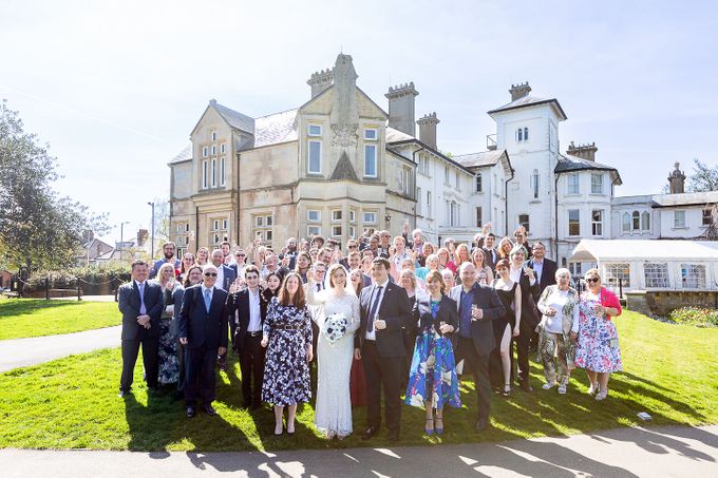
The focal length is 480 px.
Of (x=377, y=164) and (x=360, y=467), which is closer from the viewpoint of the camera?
(x=360, y=467)

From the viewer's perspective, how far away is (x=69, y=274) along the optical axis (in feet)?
120

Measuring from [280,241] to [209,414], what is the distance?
52.7 ft

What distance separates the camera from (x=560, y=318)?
8281mm

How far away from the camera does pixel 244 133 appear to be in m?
25.8

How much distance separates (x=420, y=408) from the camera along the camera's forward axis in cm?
777

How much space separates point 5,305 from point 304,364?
23.2m

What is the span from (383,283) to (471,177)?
35936mm

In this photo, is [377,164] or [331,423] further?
[377,164]

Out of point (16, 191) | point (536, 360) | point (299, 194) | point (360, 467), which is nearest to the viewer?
point (360, 467)

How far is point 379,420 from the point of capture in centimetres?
653

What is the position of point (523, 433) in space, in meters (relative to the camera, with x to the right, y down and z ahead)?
(2.28, 2.69, 6.68)

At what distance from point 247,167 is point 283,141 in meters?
2.63

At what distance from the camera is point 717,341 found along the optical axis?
1507 cm

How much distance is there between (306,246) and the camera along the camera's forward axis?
12273mm

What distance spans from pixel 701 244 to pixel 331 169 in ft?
79.6

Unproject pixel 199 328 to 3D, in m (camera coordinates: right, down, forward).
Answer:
(-2.45, 1.37, 7.37)

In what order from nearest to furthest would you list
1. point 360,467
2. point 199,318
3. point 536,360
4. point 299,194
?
point 360,467 → point 199,318 → point 536,360 → point 299,194

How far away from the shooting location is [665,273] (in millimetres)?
28531

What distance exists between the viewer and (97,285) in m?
37.1

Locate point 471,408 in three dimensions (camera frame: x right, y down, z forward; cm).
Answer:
(179, 271, 767)

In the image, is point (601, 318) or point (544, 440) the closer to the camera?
point (544, 440)

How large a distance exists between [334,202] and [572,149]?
3999cm
